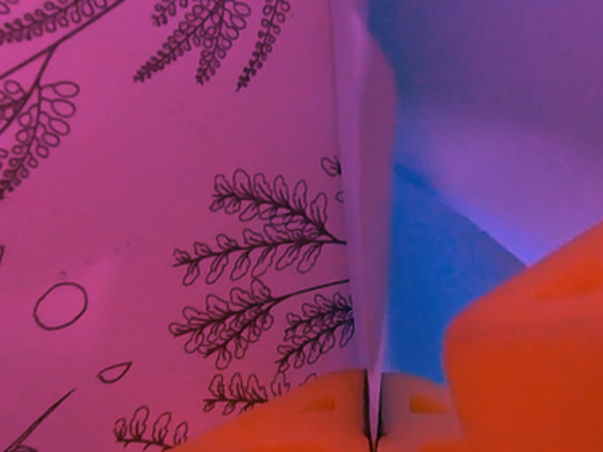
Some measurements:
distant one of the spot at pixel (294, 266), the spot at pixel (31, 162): The spot at pixel (294, 266).
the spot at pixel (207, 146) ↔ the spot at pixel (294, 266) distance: 0.023m.
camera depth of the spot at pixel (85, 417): 0.086m.
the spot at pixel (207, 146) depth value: 0.087m.
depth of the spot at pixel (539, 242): 0.103m.
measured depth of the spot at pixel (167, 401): 0.091m.
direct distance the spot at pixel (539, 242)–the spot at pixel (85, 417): 0.073m.
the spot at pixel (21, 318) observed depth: 0.079m.
